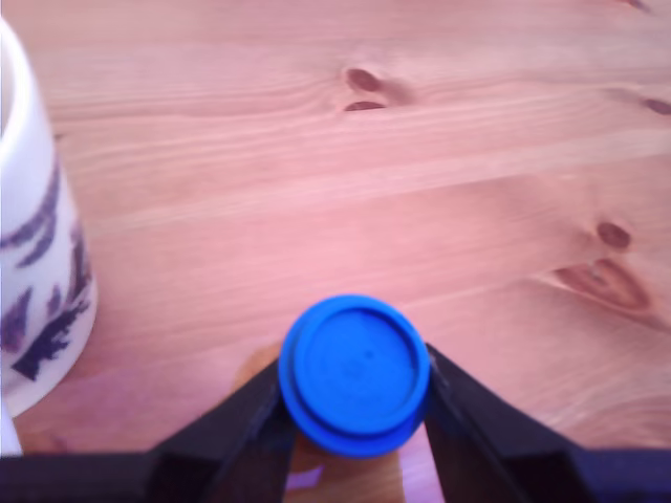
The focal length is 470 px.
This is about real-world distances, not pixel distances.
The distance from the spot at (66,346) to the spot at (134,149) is 3.2 inches.
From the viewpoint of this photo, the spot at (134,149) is 6.9 inches away.
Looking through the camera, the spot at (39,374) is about 4.6 inches away.
